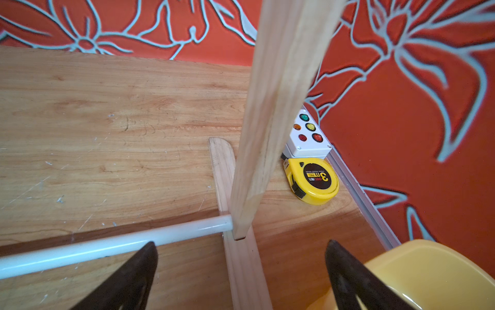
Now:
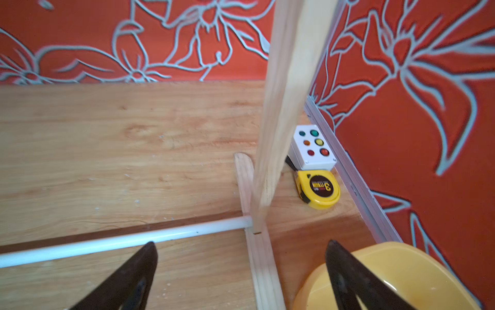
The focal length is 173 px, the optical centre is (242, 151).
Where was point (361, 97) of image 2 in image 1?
[349, 84]
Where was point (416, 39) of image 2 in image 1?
[413, 14]
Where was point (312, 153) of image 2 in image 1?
[304, 138]
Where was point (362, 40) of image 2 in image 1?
[350, 23]
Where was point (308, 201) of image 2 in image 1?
[302, 194]
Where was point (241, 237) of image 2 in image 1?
[217, 246]
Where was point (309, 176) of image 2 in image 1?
[302, 164]
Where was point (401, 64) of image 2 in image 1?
[395, 43]
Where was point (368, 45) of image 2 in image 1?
[357, 27]
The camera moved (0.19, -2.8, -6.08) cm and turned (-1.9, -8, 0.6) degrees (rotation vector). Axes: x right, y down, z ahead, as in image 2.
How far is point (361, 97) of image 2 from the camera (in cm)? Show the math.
Match in image 1: (349, 84)
Lens distortion: small, but non-square pixels can throw off triangulation
Estimated depth ≈ 35.0 cm
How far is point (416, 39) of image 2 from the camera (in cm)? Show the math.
Match in image 1: (413, 14)
Lens distortion: small, but non-square pixels can throw off triangulation
Estimated depth ≈ 24.9 cm
